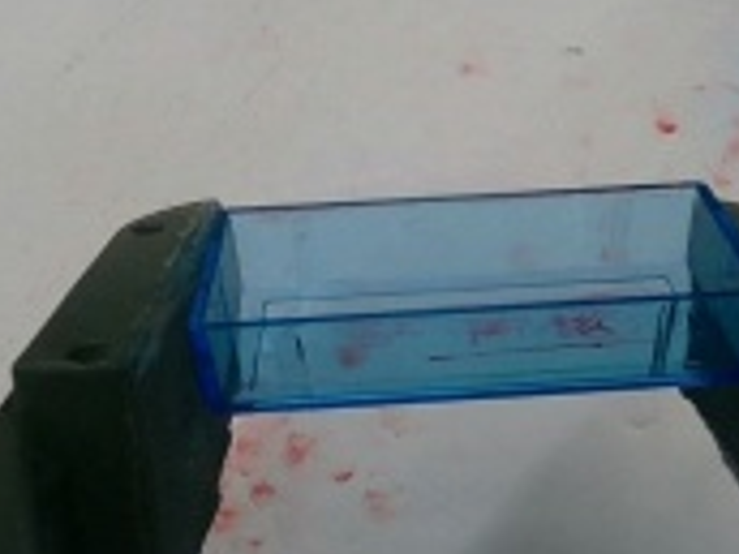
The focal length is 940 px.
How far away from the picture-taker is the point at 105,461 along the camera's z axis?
7.8cm

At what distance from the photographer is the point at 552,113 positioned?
172 millimetres

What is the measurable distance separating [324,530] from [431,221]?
54 mm

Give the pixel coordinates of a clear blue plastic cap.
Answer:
(479,298)

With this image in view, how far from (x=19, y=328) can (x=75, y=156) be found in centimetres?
4.2

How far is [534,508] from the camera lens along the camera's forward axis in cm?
13.2

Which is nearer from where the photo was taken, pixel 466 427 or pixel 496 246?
pixel 496 246

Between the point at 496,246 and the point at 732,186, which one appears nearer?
the point at 496,246

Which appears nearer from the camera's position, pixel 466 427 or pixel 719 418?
pixel 719 418

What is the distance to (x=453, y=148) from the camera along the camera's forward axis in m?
0.174

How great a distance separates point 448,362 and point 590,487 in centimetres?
5.4

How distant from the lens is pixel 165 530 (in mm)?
82

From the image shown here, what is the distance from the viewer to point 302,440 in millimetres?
148

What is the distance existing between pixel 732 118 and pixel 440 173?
0.052 metres

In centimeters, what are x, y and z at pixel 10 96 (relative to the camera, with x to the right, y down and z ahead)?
(-8.0, -4.0, 21.5)

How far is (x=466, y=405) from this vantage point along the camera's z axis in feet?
0.471

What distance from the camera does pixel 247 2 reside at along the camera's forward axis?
0.697ft

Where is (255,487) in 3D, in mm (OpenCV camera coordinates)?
(-18, 33, 145)
